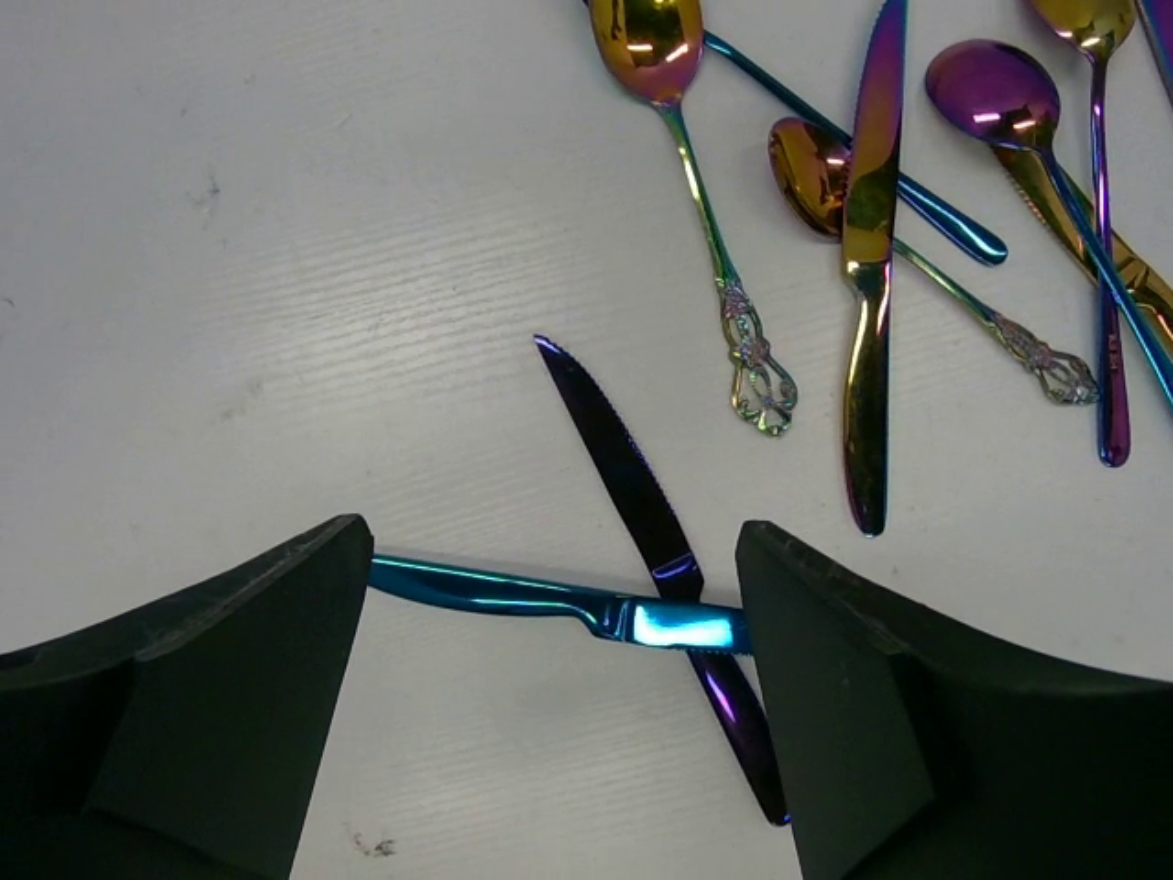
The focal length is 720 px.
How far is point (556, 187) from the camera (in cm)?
28.5
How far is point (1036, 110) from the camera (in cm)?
26.5
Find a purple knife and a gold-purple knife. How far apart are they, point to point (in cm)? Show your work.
Purple knife: at (636, 495), depth ≈ 28.2 cm
Gold-purple knife: at (869, 209), depth ≈ 27.4 cm
Difference in the image plane ≈ 14.2 cm
Depth difference = 28.2 − 27.4 = 0.8 cm
Distance = √(difference in the image plane² + depth difference²) = √(14.2² + 0.8²) = 14.2 cm
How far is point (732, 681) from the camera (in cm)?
27.9
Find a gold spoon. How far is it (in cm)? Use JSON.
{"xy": [649, 41], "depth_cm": 26.8}
